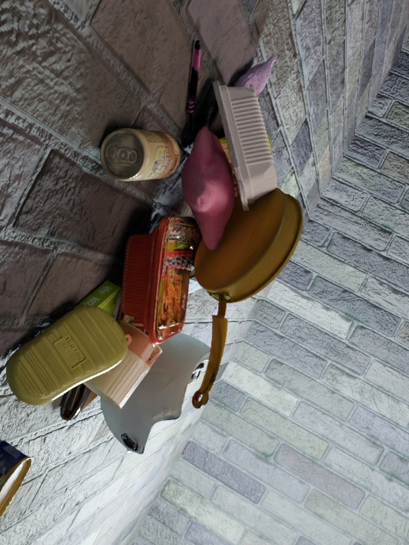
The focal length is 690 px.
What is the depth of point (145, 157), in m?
0.782
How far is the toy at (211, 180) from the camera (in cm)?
105.0
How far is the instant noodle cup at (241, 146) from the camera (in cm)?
101.5
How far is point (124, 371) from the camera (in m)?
0.984
